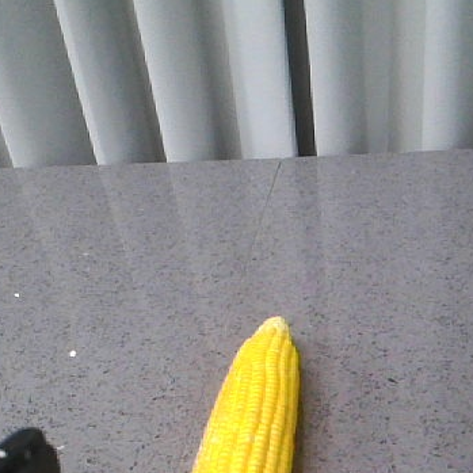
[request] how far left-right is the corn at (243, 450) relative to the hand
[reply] The side offset from the fingertips to the corn at (243, 450) works out to 1.2cm left.
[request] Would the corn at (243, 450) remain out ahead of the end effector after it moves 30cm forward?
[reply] no
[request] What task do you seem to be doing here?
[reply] Probably reaching to pick something up
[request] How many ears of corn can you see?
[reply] I can see one ear of corn.
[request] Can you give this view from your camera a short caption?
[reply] Yellow corn on a speckled grey surface
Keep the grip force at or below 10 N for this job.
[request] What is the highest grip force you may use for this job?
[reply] The highest grip force I may use is 10 N.
